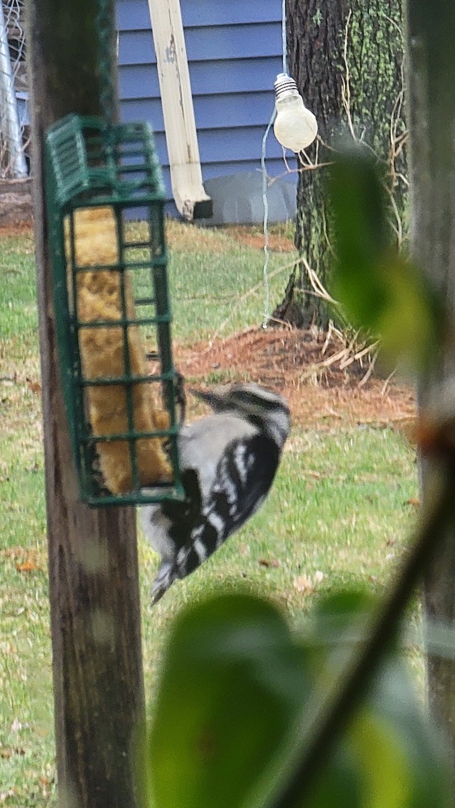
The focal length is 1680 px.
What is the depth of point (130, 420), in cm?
85.9
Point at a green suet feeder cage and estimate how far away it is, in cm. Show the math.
Position in the image: (113, 308)
Endpoints: (97, 118), (129, 502)
Size in the image = √((129 − 97)² + (502 − 118)²) = 385 px
Real size ≈ 19.8 cm
Distance = focal length × real size ÷ size in the image = 1680 × 19.8 ÷ 385 = 86.4 cm
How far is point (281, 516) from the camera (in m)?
1.543
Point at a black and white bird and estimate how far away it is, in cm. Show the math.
Position in the image: (218, 478)
Endpoints: (152, 599), (266, 389)
Size in the image = √((266 − 152)² + (599 − 389)²) = 239 px
Real size ≈ 15.4 cm
Distance = focal length × real size ÷ size in the image = 1680 × 15.4 ÷ 239 = 108.3 cm
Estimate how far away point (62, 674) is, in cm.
87.8
